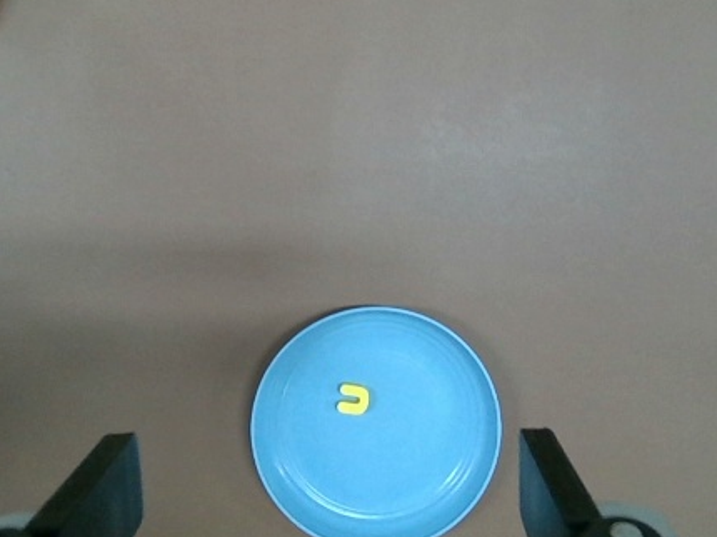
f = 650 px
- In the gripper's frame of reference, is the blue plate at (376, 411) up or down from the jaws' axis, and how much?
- down by 0.151 m
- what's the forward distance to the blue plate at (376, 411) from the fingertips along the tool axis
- about 0.348 m
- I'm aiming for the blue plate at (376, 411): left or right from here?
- right
